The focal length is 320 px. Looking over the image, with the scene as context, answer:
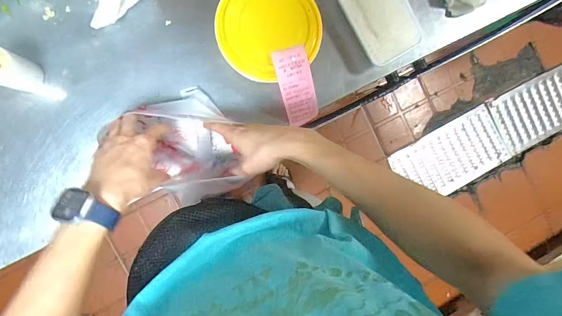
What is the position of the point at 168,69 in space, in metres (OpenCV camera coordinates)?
(-0.196, -0.156, 0.565)

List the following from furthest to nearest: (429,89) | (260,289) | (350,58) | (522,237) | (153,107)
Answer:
(522,237)
(429,89)
(350,58)
(153,107)
(260,289)

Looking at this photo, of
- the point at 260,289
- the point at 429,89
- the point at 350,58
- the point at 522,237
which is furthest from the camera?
the point at 522,237

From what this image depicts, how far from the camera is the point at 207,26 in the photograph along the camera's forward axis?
56.5cm

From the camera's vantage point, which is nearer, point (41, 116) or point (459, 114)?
point (41, 116)

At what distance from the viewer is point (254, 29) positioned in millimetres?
513

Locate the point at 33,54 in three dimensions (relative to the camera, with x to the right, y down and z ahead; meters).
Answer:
(-0.408, -0.171, 0.530)

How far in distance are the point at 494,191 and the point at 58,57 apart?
1.663 metres

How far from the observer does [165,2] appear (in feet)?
1.806

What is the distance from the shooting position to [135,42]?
0.551 m

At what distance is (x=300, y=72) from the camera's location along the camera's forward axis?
1.716 feet

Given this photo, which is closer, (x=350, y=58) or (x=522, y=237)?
(x=350, y=58)

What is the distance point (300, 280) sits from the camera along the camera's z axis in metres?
0.263

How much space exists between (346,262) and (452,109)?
1.403 m

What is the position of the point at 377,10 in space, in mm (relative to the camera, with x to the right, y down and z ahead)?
(170, -262, 573)

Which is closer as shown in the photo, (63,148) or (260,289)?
(260,289)

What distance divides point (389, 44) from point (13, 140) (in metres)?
0.656

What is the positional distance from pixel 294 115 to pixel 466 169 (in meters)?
1.251

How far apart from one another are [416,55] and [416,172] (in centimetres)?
95.6

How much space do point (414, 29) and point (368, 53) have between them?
3.66 inches

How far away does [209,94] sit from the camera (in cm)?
56.3

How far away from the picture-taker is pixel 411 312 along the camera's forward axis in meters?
0.214

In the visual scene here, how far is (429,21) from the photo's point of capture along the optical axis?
0.618m
